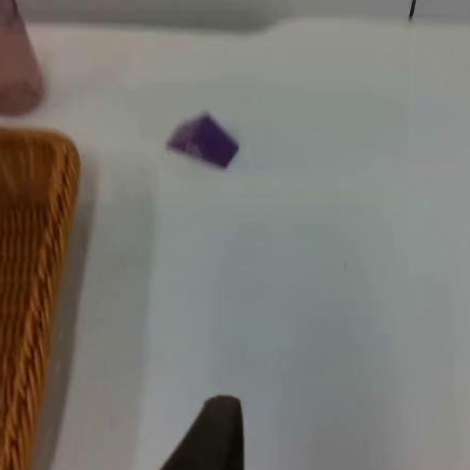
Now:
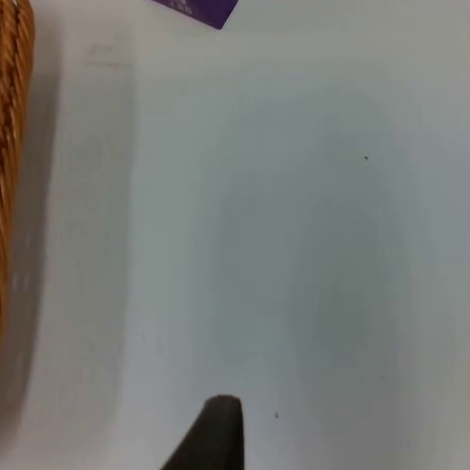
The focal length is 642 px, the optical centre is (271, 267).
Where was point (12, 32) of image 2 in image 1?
[62, 170]
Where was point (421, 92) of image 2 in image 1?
[388, 214]
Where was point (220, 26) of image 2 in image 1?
[225, 167]
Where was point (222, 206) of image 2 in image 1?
[225, 305]
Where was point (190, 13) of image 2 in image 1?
[201, 156]
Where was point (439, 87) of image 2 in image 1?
[402, 210]
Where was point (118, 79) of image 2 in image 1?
[142, 207]
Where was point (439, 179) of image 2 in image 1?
[405, 281]
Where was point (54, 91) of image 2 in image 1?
[89, 216]
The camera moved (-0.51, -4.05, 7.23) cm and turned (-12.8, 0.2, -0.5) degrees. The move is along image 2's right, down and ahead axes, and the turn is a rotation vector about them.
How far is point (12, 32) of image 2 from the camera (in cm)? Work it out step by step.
Same point in image 1: (62, 170)
Lens distortion: small
Corrected for the turn = (62, 170) rotated by (12.8, -0.2, 0.5) degrees = (48, 13)
Shift in x = 48 - 12 = 36 px
Pixels from centre = 48 - 271 = -223 px
Depth = (focal length × move right - pixels from centre × move ahead) / shift = (642 × (-0.51) - (-223) × 7.23) / 36 = (-327.42 - (-1612.29)) / 36 = 1284.87 / 36 = 35.7 cm
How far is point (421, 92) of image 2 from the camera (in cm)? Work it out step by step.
Same point in image 1: (388, 214)
Lens distortion: small
Corrected for the turn = (388, 214) rotated by (12.8, -0.2, 0.5) degrees = (392, 66)
Shift in x = 392 - 421 = -29 px
Pixels from centre = 392 - 271 = 121 px
Depth = (focal length × move right - pixels from centre × move ahead) / shift = (642 × (-0.51) - 121 × 7.23) / (-29) = (-327.42 - 874.83) / (-29) = -1202.25 / (-29) = 41.5 cm
